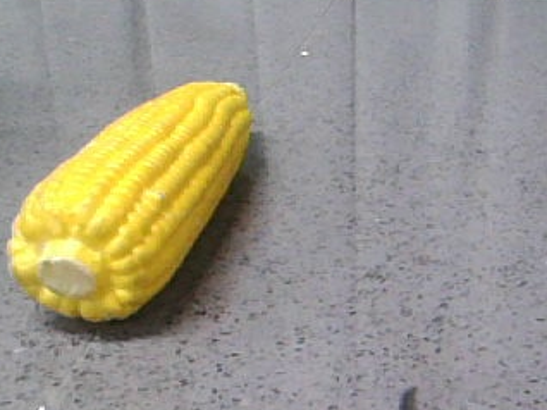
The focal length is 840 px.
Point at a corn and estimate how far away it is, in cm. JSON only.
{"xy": [107, 226], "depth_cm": 25.7}
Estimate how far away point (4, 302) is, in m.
0.290
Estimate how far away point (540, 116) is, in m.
0.470
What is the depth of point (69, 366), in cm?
26.0
